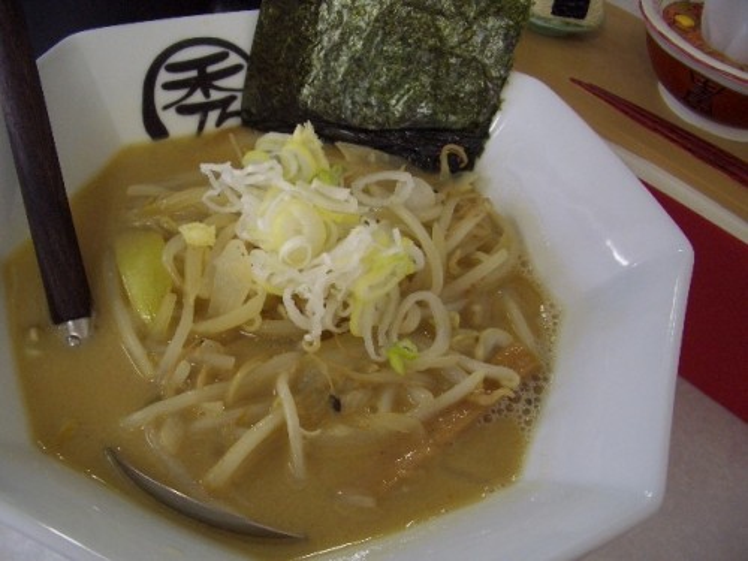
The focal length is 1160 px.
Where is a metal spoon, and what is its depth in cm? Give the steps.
Position in the image: (195, 504)
Opposite edges: (105, 454), (301, 539)
Span in the image = sqrt((301 - 105)^2 + (539 - 454)^2) = 214 px
Physical span ≈ 6.0 cm
Depth = focal length * physical span / span in the image = 1160 * 6.0 / 214 = 32.5 cm
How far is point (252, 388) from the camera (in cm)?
36.2
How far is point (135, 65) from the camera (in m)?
0.425
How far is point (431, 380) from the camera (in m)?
0.372
